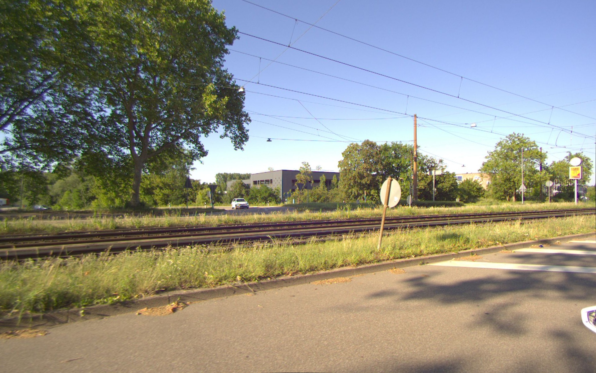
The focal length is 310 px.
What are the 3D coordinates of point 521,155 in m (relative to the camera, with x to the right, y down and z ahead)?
(47.60, -6.77, 65.64)

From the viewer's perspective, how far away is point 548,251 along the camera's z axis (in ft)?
25.0

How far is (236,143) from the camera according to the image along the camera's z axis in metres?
32.2

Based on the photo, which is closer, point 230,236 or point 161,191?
point 230,236

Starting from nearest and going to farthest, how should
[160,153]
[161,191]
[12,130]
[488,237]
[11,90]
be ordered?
[488,237] < [11,90] < [12,130] < [160,153] < [161,191]

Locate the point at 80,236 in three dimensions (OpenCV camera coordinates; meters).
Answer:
(-6.72, 1.38, 9.33)

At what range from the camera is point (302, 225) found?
1179 cm

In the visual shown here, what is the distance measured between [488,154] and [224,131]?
6145cm

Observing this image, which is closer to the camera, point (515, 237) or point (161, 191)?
point (515, 237)

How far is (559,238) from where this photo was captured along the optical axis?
9.67 meters

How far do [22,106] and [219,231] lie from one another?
28.0 meters

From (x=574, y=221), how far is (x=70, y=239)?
1803 cm

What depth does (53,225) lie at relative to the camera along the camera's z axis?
10.1 m

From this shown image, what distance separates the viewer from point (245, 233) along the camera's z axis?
961 centimetres

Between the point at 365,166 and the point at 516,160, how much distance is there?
33.9m

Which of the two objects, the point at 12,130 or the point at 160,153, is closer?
the point at 12,130

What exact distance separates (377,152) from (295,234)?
1989 inches

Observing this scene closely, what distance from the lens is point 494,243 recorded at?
7.81 m

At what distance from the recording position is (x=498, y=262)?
6.38m

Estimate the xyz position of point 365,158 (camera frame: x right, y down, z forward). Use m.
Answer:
(12.08, -5.44, 56.55)

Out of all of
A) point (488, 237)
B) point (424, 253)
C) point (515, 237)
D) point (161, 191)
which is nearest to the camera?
point (424, 253)

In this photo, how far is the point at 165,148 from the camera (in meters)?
28.9

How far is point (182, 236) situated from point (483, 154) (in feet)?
247
